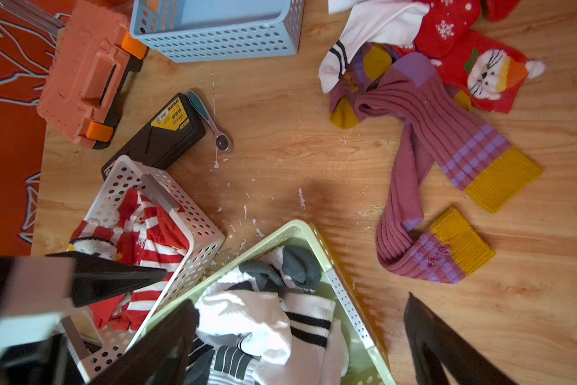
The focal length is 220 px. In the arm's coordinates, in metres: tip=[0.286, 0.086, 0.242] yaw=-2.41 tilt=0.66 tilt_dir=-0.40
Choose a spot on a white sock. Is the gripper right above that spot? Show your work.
White sock: pixel (385, 21)
Where the gripper would land: (351, 245)
Error right in the picture ≈ 0.051 m
Error up in the picture ≈ 0.243 m
Picture right, in the arm's axes = (cos(yaw), sin(yaw)) = (cos(-2.41), sin(-2.41)) = (-0.744, -0.668)
Picture up, in the arm's axes = (-sin(yaw), cos(yaw)) = (0.668, -0.744)
Move = error right × picture right + error up × picture up = 0.051 × (-0.744, -0.668) + 0.243 × (0.668, -0.744) = (0.124, -0.215) m
Target = tip + move = (0.286, 0.086) + (0.124, -0.215) = (0.410, -0.129) m
Distance to move = √(0.124² + (-0.215)²) = 0.248 m
Lined up (within 0.02 m)? 0.248 ≥ 0.02, so no
